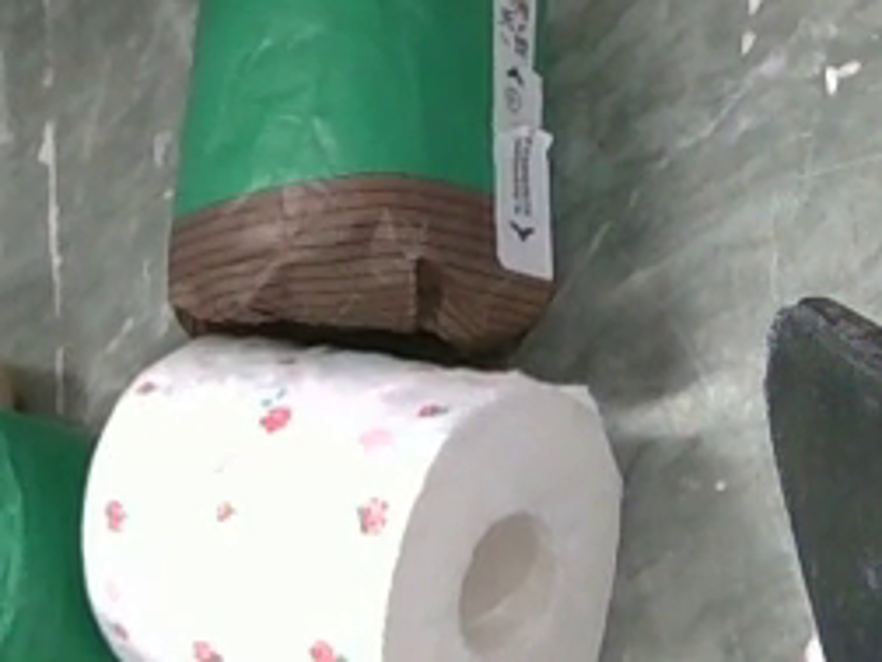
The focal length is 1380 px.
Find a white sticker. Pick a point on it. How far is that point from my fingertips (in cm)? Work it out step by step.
Where the fingertips would meet: at (389, 310), depth ≈ 14.9 cm
White sticker: at (519, 148), depth ≈ 40.4 cm
Ahead = object depth - fingertip depth = 40.4 - 14.9 = 25.5 cm
Right of the fingertips ≈ 3.3 cm
Down from the fingertips ≈ -1.9 cm
Distance = √(ahead² + right² + down²) = √(25.5² + 3.3² + (-1.9)²) = 25.8 cm
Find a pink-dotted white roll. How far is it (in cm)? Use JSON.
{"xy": [341, 548], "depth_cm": 33.3}
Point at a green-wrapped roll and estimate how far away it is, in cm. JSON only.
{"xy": [365, 145], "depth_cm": 38.4}
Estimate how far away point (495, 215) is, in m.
0.39
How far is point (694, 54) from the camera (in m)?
0.44
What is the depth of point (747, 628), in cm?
37.4
